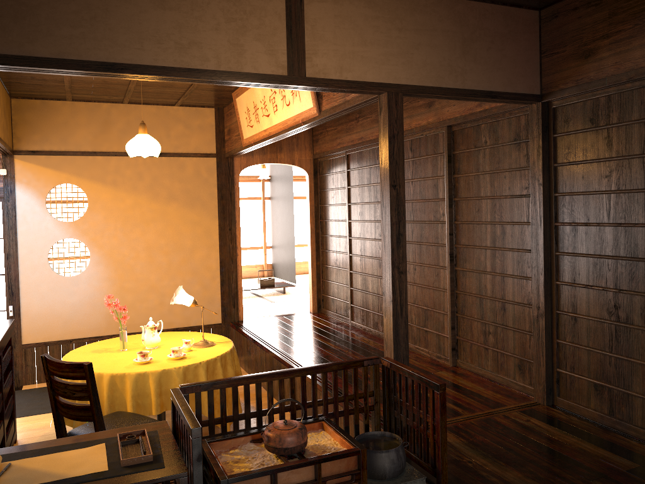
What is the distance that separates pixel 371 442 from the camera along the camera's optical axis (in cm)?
279

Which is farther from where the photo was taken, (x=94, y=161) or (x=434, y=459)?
(x=94, y=161)

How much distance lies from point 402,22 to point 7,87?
4.13m

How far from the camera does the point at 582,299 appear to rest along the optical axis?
11.5ft

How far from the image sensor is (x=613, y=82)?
3155 millimetres

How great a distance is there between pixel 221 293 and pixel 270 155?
1.80m

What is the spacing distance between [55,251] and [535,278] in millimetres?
15037

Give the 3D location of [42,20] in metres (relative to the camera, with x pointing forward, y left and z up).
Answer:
(2.49, 1.25, 0.92)

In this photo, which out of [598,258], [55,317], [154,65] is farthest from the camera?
[55,317]

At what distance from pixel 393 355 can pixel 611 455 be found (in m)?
1.24

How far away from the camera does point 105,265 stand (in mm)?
6238

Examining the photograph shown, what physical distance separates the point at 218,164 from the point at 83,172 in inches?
59.0

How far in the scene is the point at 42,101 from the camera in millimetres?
5963

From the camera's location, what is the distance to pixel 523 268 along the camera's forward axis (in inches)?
155

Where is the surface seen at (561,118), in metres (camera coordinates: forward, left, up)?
(3.59, -1.54, 0.69)

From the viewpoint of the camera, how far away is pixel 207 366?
4112mm

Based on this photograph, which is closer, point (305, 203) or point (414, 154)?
point (414, 154)

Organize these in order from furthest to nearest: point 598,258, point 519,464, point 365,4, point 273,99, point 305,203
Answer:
point 305,203, point 273,99, point 598,258, point 365,4, point 519,464

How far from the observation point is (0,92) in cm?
511

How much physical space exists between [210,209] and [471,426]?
4248 millimetres

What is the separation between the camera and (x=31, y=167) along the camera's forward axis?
5.93 m

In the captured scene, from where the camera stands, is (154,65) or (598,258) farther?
(598,258)

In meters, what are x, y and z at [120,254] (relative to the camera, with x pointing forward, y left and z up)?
(6.30, 2.28, -0.33)
